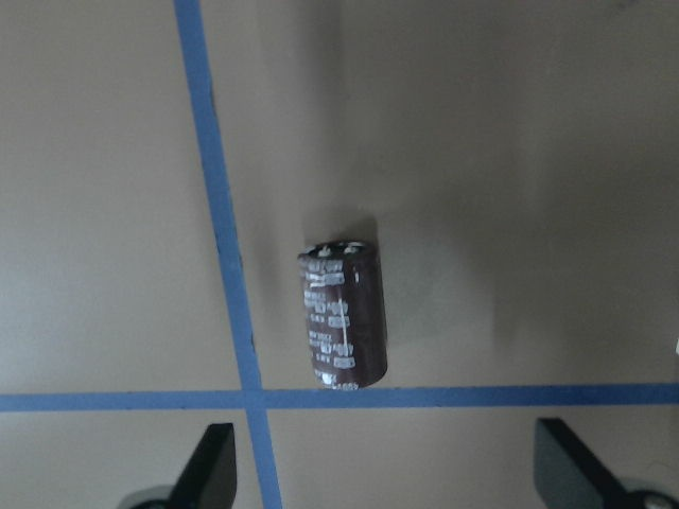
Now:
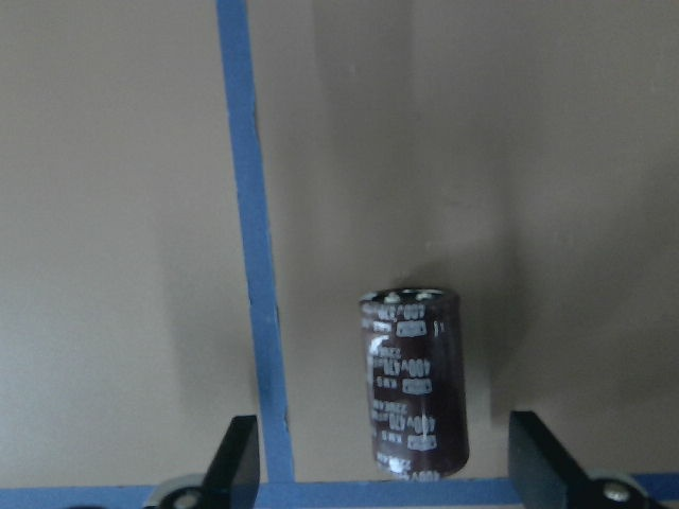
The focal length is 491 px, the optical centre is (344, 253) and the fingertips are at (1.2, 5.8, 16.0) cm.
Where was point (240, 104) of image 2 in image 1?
[199, 85]
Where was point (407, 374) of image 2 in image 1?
[331, 312]
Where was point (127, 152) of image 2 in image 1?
[109, 127]
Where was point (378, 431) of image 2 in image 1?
[314, 353]
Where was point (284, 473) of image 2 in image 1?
[254, 383]
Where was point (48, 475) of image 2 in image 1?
[73, 384]
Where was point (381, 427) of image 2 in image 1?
[316, 351]
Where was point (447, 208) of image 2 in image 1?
[373, 175]
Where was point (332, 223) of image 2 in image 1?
[281, 187]
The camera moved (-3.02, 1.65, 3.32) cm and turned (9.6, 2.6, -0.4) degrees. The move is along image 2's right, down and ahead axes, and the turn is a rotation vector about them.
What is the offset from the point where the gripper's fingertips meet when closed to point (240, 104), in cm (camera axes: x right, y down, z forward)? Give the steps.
Same point in image 1: (199, 85)
Lens distortion: small
With the camera's turn undone = (199, 85) rotated by (-9.6, -2.6, 0.4) degrees = (182, 170)
Parallax in y = 170 - 104 = 66 px
Pixels from centre = 170 - 253 = -83 px
Depth = (focal length * move down - pixels from centre * move ahead) / parallax = (491 * 1.65 - (-83) * 3.32) / 66 = (810.15 - (-275.56)) / 66 = 1085.71 / 66 = 16.5 cm
Right of the camera = (x - centre x) * depth / focal length = (240 - 344) * 16.5 / 491 = -3.5 cm
Down from the camera = (y - centre y) * depth / focal length = (104 - 253) * 16.5 / 491 = -5.0 cm
Offset = (right, down, depth) - fingertips = (-3.5, -5.0, 16.5) - (1.2, 5.8, 16.0) = (-4.7, -10.8, 0.5) cm
Would closing now pinch that exact spot? no
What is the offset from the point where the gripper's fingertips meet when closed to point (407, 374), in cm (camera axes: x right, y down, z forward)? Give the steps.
Same point in image 1: (331, 312)
Lens distortion: small
With the camera's turn undone = (331, 312) rotated by (-9.6, -2.6, 0.4) degrees = (307, 398)
Parallax in x = 307 - 407 = -100 px
Pixels from centre = 307 - 344 = -37 px
Depth = (focal length * move right - pixels from centre * move ahead) / parallax = (491 * (-3.02) - (-37) * 3.32) / (-100) = (-1482.82 - (-122.84)) / (-100) = -1359.98 / (-100) = 13.6 cm
Right of the camera = (x - centre x) * depth / focal length = (407 - 344) * 13.6 / 491 = 1.7 cm
Down from the camera = (y - centre y) * depth / focal length = (374 - 253) * 13.6 / 491 = 3.4 cm
Offset = (right, down, depth) - fingertips = (1.7, 3.4, 13.6) - (1.2, 5.8, 16.0) = (0.5, -2.4, -2.4) cm
Would closing now pinch that exact spot? no
